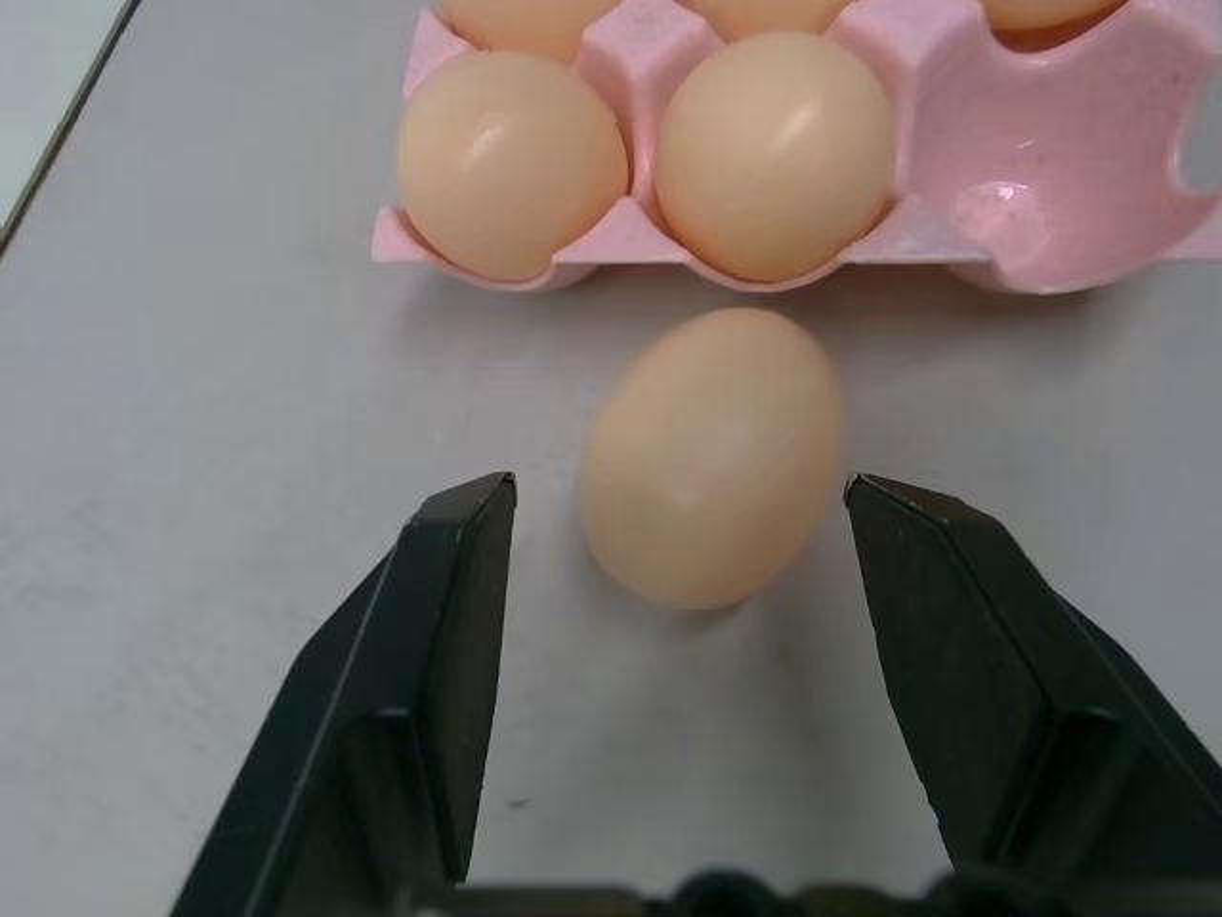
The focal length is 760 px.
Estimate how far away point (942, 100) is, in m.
0.123
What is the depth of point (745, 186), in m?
0.107
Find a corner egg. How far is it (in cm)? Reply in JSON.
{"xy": [510, 148], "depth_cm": 11.3}
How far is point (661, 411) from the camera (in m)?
0.100
